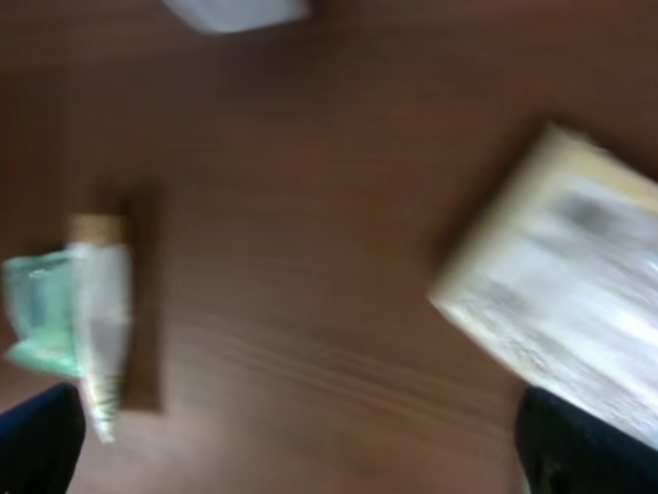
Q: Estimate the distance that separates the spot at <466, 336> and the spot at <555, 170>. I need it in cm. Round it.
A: 12 centimetres
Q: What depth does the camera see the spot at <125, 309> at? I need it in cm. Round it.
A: 40 centimetres
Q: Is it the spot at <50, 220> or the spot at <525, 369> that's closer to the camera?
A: The spot at <525, 369>
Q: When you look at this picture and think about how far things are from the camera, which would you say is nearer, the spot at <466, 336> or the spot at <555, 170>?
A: The spot at <555, 170>
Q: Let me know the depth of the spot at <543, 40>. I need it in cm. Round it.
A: 28 centimetres
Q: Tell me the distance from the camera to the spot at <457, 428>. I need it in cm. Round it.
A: 31 centimetres
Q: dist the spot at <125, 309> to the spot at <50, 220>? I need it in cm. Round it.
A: 18 centimetres
